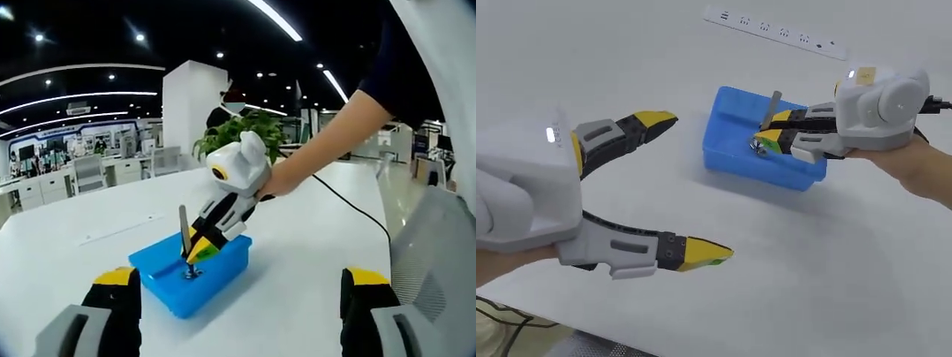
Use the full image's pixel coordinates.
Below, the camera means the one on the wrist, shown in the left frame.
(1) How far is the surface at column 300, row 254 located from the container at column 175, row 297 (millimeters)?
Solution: 241 millimeters.
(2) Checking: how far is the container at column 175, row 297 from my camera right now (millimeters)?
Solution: 165 millimeters.
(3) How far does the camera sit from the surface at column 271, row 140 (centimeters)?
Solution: 73.7 centimeters.
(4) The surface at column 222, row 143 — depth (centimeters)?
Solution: 76.5 centimeters.
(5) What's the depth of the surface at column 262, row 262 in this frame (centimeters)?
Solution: 30.2 centimeters.
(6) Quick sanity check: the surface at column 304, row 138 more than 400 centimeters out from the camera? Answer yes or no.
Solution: No.
